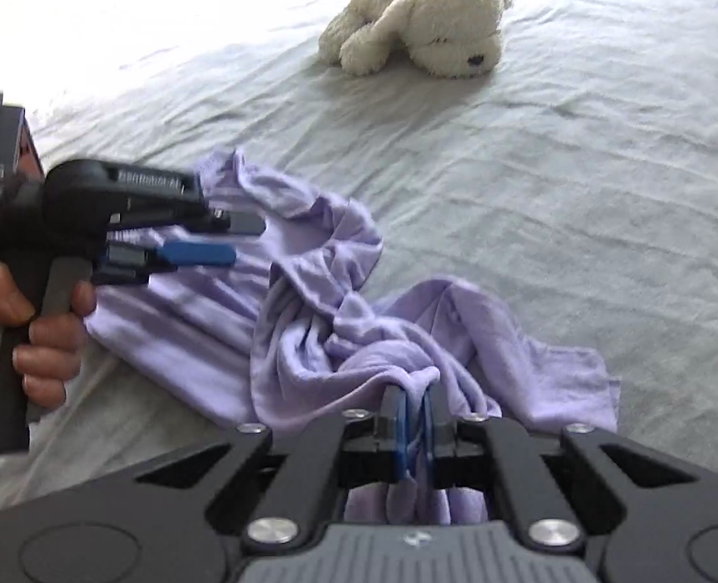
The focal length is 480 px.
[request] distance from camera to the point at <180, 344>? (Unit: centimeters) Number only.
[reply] 30.3
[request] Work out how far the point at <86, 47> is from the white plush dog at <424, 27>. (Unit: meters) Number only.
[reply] 1.653
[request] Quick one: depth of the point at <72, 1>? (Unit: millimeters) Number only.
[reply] 1338
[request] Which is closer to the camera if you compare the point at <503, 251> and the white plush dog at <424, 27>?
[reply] point at <503, 251>
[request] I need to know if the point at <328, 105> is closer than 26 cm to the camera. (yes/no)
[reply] no
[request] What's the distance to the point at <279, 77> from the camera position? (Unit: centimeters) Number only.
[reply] 60.9
